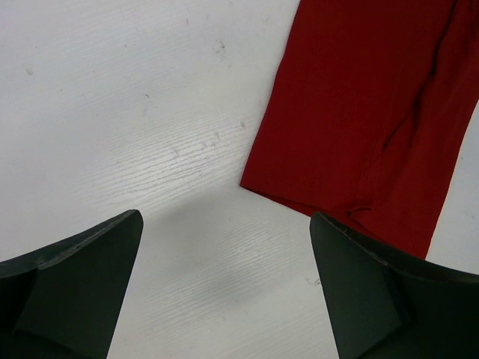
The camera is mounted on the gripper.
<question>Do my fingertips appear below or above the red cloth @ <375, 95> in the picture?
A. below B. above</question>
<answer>A</answer>
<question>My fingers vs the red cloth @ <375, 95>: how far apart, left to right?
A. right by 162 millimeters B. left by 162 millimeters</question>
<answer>A</answer>
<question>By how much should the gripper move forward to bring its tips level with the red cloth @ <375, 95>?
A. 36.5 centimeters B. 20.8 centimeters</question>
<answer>B</answer>
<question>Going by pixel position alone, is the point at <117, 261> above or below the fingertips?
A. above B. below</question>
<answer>B</answer>
